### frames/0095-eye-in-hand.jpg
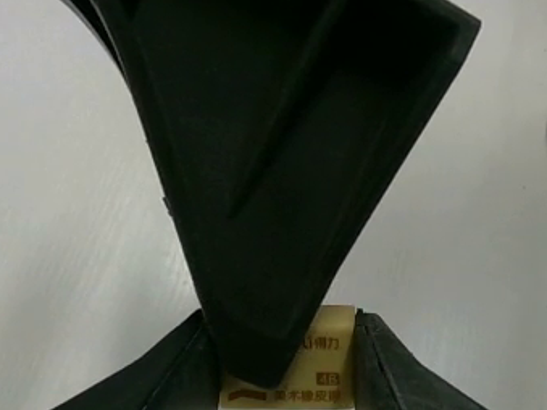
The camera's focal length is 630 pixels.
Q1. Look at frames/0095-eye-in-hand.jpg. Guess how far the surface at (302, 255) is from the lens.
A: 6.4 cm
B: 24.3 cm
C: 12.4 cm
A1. C: 12.4 cm

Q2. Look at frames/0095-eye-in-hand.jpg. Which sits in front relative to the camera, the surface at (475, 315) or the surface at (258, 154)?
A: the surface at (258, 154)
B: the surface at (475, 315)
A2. A: the surface at (258, 154)

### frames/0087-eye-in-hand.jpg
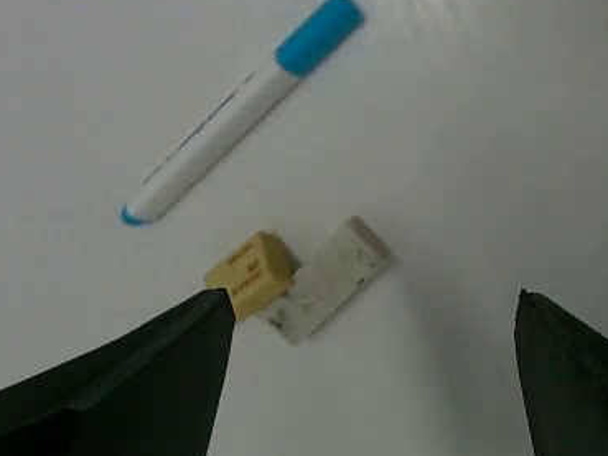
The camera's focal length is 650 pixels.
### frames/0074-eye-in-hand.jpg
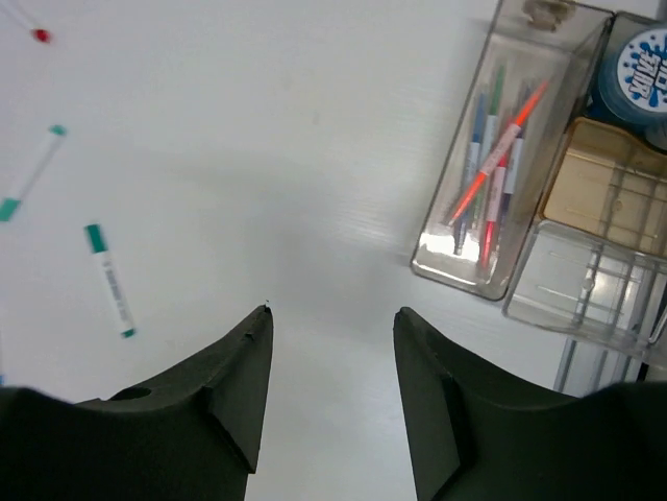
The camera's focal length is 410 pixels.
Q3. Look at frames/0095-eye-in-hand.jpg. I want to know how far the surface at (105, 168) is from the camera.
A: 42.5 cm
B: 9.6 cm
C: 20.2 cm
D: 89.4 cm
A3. A: 42.5 cm

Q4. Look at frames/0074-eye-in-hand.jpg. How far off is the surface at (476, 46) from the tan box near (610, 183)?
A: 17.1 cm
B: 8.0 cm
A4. A: 17.1 cm

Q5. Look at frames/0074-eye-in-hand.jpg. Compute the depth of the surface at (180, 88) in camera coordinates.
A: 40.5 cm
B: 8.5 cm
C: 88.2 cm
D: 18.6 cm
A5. A: 40.5 cm

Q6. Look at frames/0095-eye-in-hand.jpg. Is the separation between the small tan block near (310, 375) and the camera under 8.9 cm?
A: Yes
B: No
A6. B: No

